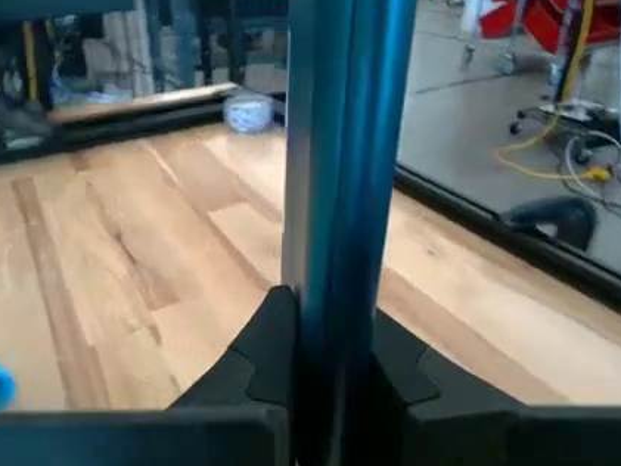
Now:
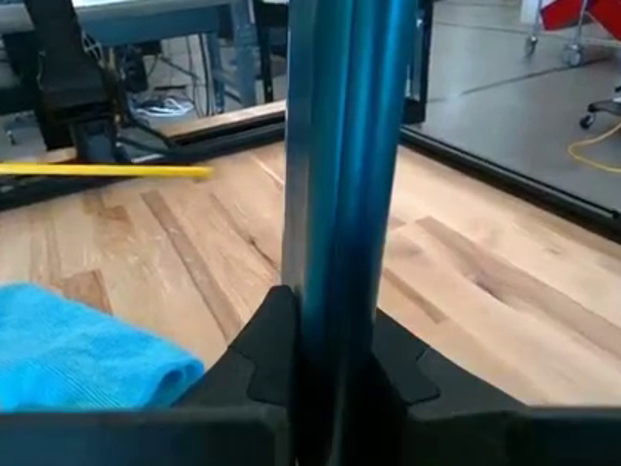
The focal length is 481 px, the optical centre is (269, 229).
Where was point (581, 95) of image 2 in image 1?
[512, 102]
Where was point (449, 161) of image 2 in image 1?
hidden
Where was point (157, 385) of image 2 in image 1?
out of view
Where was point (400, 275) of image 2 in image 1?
[264, 273]
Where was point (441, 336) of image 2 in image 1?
hidden
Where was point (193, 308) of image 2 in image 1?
[30, 311]
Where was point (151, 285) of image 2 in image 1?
out of view
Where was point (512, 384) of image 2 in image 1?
hidden
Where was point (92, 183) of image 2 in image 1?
out of view
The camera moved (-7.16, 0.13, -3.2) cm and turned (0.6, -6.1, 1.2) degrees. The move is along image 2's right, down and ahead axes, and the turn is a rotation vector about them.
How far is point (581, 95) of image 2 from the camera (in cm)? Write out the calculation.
Same point in image 1: (512, 102)
Lens distortion: small
Without the rotation = (512, 102) rotated by (-0.6, 6.1, -1.2) degrees = (576, 94)
Shift in x = 576 - 581 = -5 px, too small to triangulate
Depth by eye ≈ 394.8 cm
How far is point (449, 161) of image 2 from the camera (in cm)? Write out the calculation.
Same point in image 1: hidden, so can't triangulate
Depth by eye ≈ 60.1 cm
